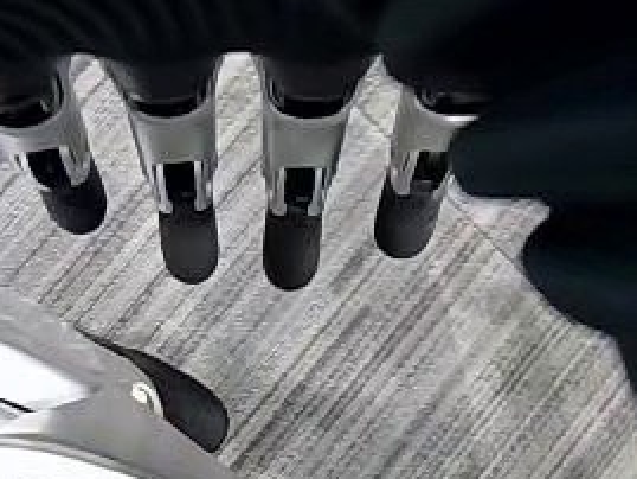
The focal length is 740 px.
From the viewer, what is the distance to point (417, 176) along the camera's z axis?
183 millimetres

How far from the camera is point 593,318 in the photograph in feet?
0.245

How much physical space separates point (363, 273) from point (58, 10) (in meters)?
0.514

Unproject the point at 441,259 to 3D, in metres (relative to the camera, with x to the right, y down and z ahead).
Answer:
(0.100, 0.019, 0.615)

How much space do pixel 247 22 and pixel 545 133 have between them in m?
0.038

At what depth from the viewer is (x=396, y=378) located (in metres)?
0.590

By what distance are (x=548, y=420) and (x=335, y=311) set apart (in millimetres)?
208

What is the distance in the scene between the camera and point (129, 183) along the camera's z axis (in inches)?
22.14

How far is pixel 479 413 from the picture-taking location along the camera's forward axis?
605mm

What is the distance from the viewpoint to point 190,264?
0.215 m

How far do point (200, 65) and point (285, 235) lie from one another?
0.247 ft

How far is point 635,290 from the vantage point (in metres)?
0.068

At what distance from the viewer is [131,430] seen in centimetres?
22.6

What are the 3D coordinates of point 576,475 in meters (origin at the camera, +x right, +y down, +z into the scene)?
(0.221, 0.202, 0.621)

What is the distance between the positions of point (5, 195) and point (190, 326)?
164 millimetres

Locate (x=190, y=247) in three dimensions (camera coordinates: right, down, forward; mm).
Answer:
(-36, 3, 209)

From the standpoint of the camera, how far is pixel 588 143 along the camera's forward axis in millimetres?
66

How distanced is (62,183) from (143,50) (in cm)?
7.5
